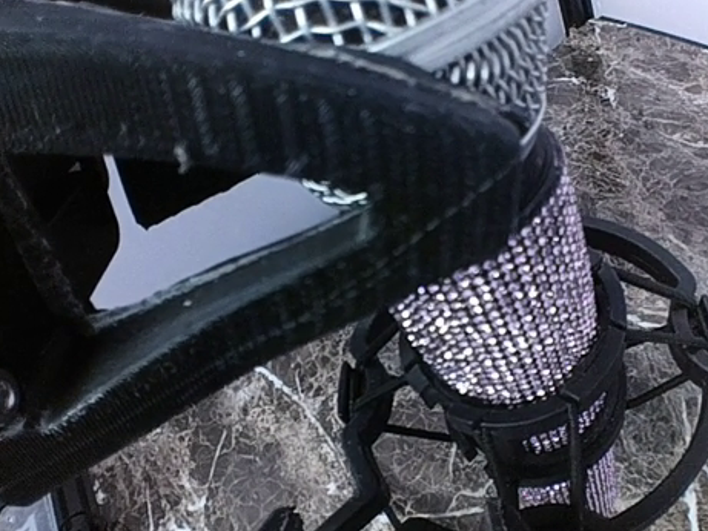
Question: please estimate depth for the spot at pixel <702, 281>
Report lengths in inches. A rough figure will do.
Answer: The spot at pixel <702, 281> sits about 11 inches away.

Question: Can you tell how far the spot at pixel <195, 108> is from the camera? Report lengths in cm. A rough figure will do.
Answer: I'd say 4 centimeters.

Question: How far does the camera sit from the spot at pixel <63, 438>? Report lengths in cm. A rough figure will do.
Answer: Maybe 6 centimeters.

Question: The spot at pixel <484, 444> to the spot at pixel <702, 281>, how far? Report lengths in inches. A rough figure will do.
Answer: That's roughly 11 inches.

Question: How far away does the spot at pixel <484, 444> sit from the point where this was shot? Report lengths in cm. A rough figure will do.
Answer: About 10 centimeters from the camera.

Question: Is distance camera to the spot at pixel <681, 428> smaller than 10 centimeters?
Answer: no

